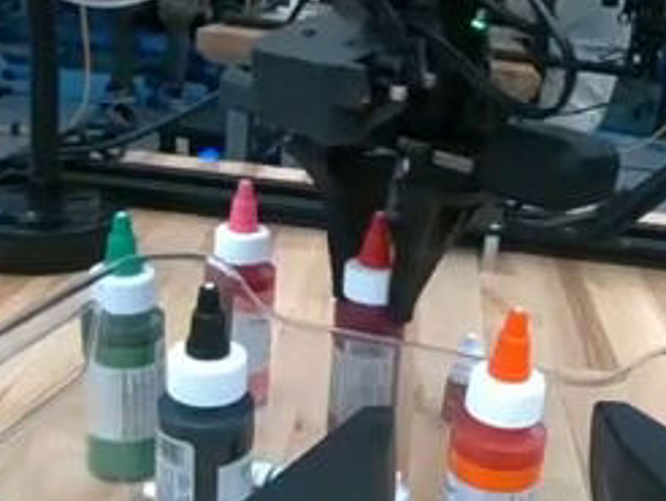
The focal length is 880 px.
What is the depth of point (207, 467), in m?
0.269
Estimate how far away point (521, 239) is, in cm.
77.9
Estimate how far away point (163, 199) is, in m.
0.764
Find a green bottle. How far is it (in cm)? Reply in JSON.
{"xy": [123, 318], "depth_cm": 36.6}
